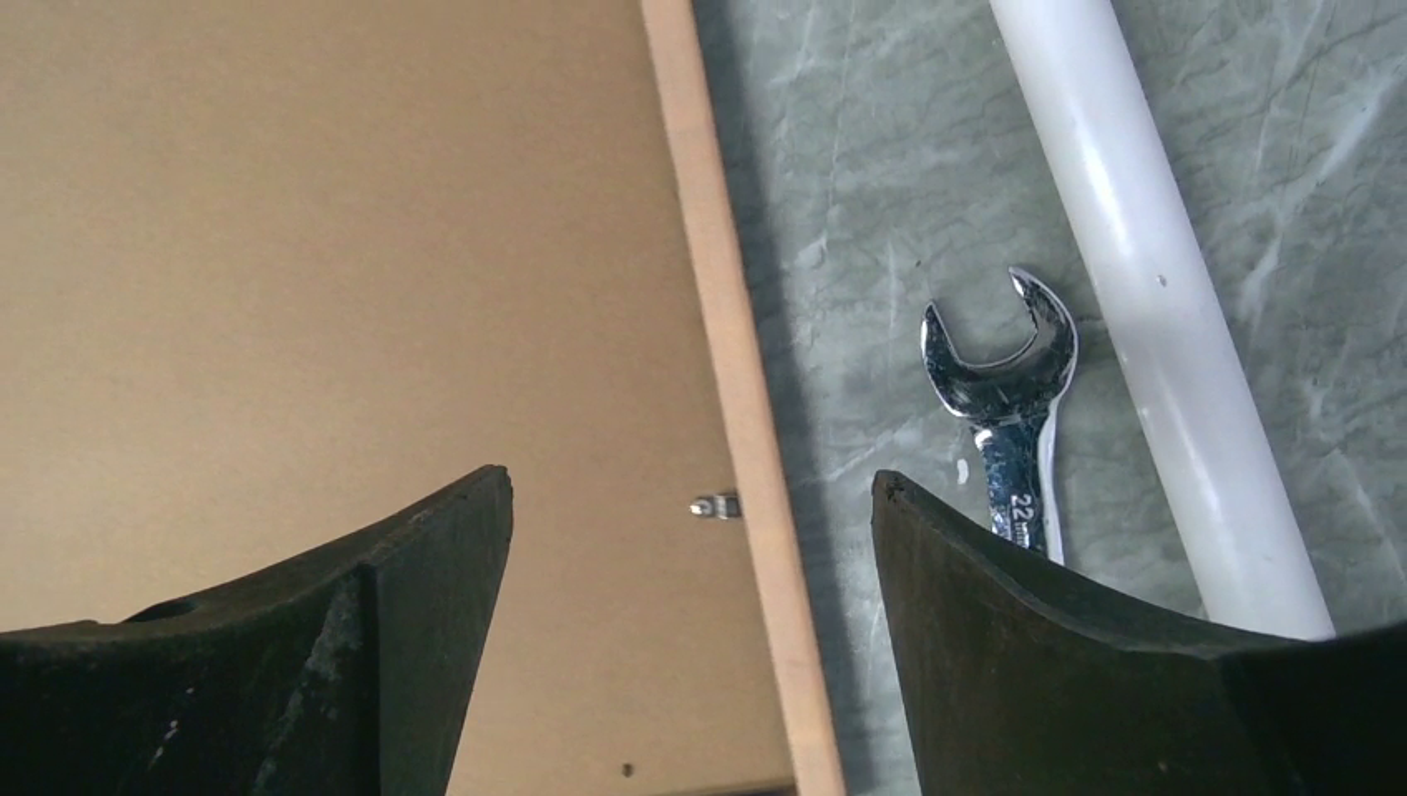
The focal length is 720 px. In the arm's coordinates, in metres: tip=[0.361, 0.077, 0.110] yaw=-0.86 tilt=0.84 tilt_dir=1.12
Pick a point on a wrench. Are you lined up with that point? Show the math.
Wrench: pixel (1004, 393)
Where the gripper would land if lowered straight down: (824, 418)
Error right in the image ≈ 0.056 m
Error up in the image ≈ 0.011 m
Image right, in the arm's axes = (cos(yaw), sin(yaw)) = (cos(-0.86), sin(-0.86)) = (0.652, -0.758)
Image up, in the arm's axes = (-sin(yaw), cos(yaw)) = (0.758, 0.652)
Move = error right × image right + error up × image up = 0.056 × (0.652, -0.758) + 0.011 × (0.758, 0.652) = (0.045, -0.035) m
Target = tip + move = (0.361, 0.077) + (0.045, -0.035) = (0.406, 0.042) m
Distance to move = √(0.045² + (-0.035)²) = 0.057 m
Lined up (within 0.02 m)? 0.057 ≥ 0.02, so no
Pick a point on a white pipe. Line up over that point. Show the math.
White pipe: pixel (1067, 48)
Where the gripper would land if lowered straight down: (824, 418)
Error right in the image ≈ 0.068 m
Error up in the image ≈ 0.099 m
Image right, in the arm's axes = (cos(yaw), sin(yaw)) = (cos(-0.86), sin(-0.86)) = (0.652, -0.758)
Image up, in the arm's axes = (-sin(yaw), cos(yaw)) = (0.758, 0.652)
Move = error right × image right + error up × image up = 0.068 × (0.652, -0.758) + 0.099 × (0.758, 0.652) = (0.119, 0.013) m
Target = tip + move = (0.361, 0.077) + (0.119, 0.013) = (0.480, 0.090) m
Distance to move = √(0.119² + 0.013²) = 0.120 m
Lined up before the move (within 0.02 m)? 0.120 ≥ 0.02, so no
